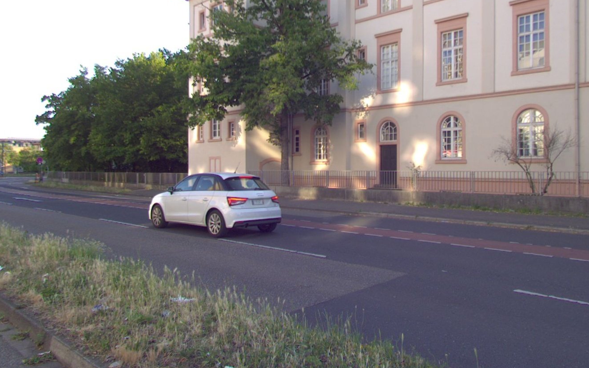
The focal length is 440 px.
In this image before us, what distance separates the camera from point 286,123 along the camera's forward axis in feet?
80.5

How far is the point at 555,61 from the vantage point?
18.0 m

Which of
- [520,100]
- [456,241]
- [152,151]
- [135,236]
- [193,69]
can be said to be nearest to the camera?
[456,241]

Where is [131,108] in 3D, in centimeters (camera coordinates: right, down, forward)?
(-1280, -579, 3484)

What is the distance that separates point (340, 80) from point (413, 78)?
3913mm

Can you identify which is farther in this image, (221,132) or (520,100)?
(221,132)

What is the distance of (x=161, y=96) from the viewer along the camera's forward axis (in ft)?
115

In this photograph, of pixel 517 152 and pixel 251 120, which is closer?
pixel 517 152

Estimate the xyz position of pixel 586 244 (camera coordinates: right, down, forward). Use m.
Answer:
(6.37, 1.27, 9.61)

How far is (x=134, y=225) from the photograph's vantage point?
12.5 metres

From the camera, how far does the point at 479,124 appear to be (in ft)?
66.1

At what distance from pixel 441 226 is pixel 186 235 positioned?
7167mm

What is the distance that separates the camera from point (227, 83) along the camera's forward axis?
26.4 metres

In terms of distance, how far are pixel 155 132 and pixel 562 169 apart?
2580 centimetres

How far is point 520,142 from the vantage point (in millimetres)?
16390

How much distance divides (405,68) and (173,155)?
1953 centimetres

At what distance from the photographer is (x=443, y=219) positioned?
14177 mm

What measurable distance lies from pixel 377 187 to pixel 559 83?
959cm

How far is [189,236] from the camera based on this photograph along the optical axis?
33.4 ft

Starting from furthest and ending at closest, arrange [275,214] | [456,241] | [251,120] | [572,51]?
[251,120] > [572,51] > [456,241] > [275,214]

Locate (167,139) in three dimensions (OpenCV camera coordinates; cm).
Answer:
(-987, -338, 3458)

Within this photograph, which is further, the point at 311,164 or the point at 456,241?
the point at 311,164

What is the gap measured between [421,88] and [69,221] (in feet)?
55.1
